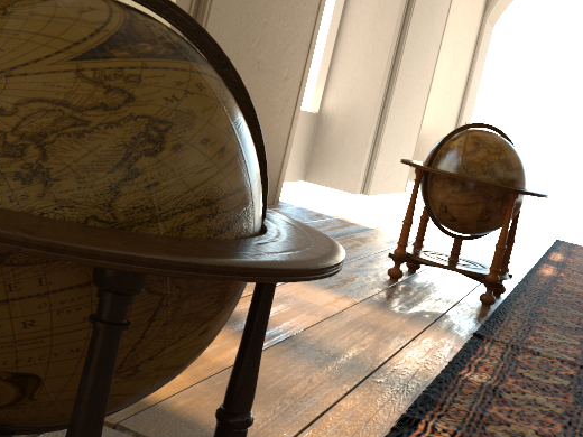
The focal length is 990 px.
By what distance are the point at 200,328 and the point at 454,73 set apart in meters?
22.0

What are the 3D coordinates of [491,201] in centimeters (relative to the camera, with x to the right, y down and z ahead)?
(163, -14, 807)

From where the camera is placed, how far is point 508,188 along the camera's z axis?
7.88 metres

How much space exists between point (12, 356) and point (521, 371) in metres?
4.56

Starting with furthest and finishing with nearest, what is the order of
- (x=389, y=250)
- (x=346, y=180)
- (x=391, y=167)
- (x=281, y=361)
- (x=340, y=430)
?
(x=391, y=167) > (x=346, y=180) > (x=389, y=250) > (x=281, y=361) > (x=340, y=430)

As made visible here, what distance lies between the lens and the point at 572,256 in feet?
45.9

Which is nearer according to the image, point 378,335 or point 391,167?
point 378,335

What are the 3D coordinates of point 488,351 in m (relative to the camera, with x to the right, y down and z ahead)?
(1.22, 0.82, 6.20)

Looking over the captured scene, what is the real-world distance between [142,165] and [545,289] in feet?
27.9

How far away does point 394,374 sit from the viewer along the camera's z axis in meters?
5.20

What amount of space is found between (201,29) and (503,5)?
913 inches

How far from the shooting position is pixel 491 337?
260 inches

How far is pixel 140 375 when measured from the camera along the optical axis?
190 cm

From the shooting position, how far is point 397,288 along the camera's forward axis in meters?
7.91

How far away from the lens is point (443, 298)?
26.1ft

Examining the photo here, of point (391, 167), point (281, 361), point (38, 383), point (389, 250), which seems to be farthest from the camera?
point (391, 167)

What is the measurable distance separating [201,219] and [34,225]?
14.1 inches

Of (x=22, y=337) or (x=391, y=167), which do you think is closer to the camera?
(x=22, y=337)

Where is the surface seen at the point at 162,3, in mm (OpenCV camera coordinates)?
(-279, -462, 2118)

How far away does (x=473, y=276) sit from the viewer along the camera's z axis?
8.09 m

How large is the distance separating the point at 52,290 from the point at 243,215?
422mm

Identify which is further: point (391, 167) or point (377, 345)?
point (391, 167)

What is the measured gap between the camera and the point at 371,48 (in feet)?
52.0
